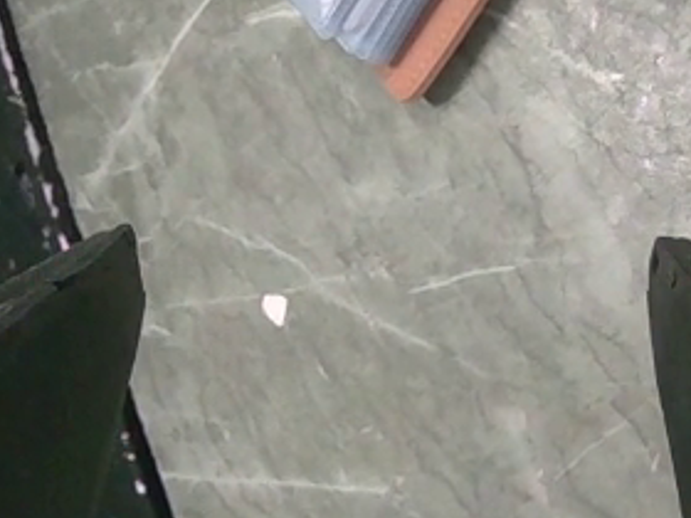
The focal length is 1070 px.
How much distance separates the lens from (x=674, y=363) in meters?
0.130

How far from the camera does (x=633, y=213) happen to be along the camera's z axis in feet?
0.733

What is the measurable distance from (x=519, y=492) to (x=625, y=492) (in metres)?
0.028

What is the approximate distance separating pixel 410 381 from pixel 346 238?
4.1 cm

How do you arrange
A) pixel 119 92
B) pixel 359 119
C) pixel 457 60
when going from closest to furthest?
pixel 457 60 → pixel 359 119 → pixel 119 92

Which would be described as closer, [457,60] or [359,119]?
[457,60]

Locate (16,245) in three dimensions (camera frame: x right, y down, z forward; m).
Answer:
(-0.116, -0.006, 0.391)

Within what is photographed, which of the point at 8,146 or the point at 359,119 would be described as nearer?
the point at 359,119

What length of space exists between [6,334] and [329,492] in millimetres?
192

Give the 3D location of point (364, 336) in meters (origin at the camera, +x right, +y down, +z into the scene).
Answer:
(0.005, 0.019, 0.279)

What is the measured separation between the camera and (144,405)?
345 millimetres

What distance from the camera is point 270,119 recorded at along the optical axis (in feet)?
0.980

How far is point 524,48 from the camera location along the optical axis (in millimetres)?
239

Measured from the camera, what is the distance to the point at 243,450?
315 millimetres

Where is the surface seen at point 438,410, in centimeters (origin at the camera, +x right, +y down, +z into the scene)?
(2.3, 3.6, 26.4)

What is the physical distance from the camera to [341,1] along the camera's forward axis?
0.249 m

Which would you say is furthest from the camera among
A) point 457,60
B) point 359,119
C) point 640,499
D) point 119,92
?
point 119,92

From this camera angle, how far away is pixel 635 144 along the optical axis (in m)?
0.222

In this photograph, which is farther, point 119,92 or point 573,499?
point 119,92

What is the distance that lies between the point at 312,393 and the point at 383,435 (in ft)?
0.087

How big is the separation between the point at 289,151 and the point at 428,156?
1.92 inches

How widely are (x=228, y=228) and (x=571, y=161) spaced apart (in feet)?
0.381

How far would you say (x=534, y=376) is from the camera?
0.801 ft
